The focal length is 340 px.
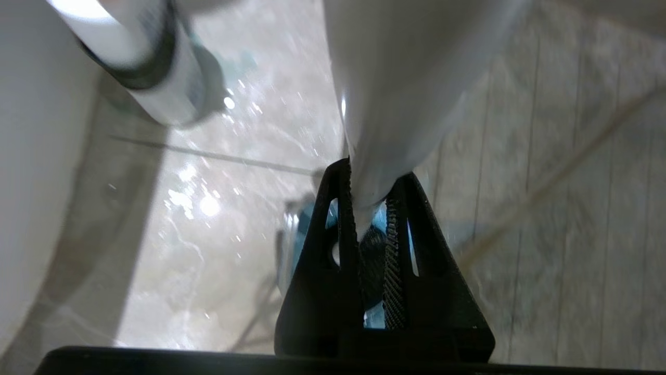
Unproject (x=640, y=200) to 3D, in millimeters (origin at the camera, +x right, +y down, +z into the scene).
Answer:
(507, 24, 548)

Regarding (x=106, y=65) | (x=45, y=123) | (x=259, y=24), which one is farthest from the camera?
(x=259, y=24)

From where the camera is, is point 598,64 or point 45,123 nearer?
point 45,123

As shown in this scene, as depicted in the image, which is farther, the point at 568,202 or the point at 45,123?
the point at 568,202

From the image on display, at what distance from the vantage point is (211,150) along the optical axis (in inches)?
16.34

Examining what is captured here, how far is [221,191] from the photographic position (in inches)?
16.31

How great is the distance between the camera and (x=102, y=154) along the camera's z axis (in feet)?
1.268

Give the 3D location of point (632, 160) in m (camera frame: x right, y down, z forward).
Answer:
(0.497, -0.044, 0.551)

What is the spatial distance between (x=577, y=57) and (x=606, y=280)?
365 millimetres

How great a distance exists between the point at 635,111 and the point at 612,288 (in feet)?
0.982

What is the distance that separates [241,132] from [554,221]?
479 millimetres

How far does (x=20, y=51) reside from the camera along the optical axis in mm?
339

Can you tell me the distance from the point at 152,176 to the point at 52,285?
0.157m

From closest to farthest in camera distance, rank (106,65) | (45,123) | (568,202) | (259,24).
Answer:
(106,65) < (45,123) < (259,24) < (568,202)

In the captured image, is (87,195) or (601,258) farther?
(601,258)

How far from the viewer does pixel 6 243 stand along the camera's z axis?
0.352 meters

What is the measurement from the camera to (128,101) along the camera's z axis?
0.397 meters

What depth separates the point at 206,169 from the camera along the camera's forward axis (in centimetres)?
41.2

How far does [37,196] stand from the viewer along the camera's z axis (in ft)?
1.178

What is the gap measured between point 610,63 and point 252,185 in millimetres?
625

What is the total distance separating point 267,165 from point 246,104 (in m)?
0.083

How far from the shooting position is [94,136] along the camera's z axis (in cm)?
38.6

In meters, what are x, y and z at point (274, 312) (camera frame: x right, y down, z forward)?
(-0.077, 0.159, 0.422)
